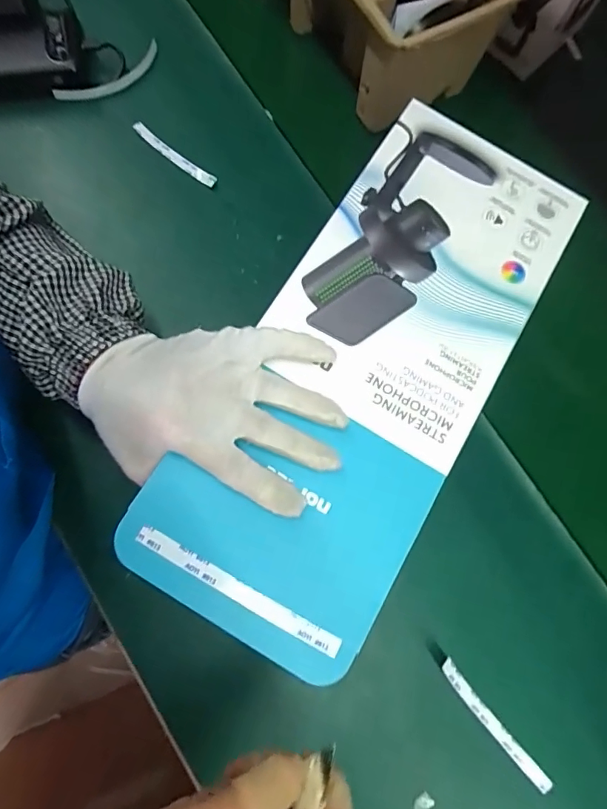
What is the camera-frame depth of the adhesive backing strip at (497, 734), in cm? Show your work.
Opposite edges: (442, 663), (548, 792)
True size parallel to the image plane ≈ 12.3 cm
Size in pixels = sqrt((548 - 442)^2 + (792 - 663)^2) = 167 px
Focal length ≈ 470 px
Depth = focal length * true size / size in pixels = 470 * 12.3 / 167 = 34.6 cm
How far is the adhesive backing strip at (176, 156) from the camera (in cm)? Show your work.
Opposite edges: (133, 125), (214, 185)
True size parallel to the image plane ≈ 9.5 cm
Size in pixels = sqrt((214 - 133)^2 + (185 - 125)^2) = 101 px
Depth = focal length * true size / size in pixels = 470 * 9.5 / 101 = 44.2 cm
